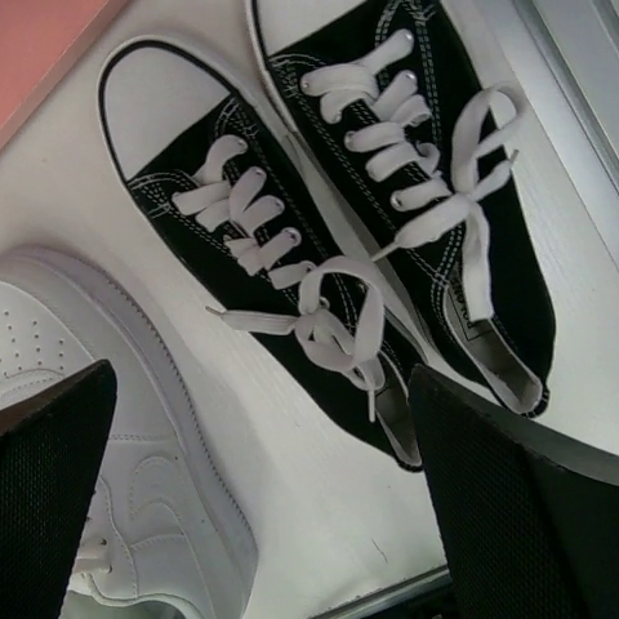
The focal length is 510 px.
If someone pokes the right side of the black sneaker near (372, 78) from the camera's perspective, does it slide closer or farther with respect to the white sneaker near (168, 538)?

closer

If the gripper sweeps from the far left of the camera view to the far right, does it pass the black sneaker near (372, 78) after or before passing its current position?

after

